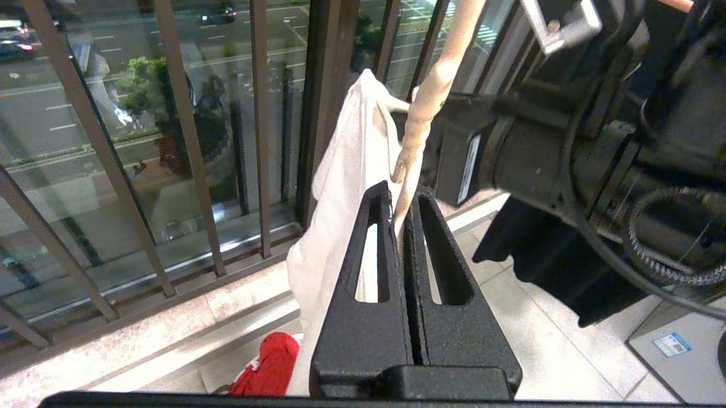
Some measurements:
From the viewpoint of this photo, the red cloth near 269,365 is 78 centimeters away.
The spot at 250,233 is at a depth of 99 centimeters.
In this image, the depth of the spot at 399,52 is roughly 80 centimeters.
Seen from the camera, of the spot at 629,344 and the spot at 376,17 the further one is the spot at 629,344.
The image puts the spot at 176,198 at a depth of 76 centimeters.
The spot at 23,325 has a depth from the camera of 73 centimeters.
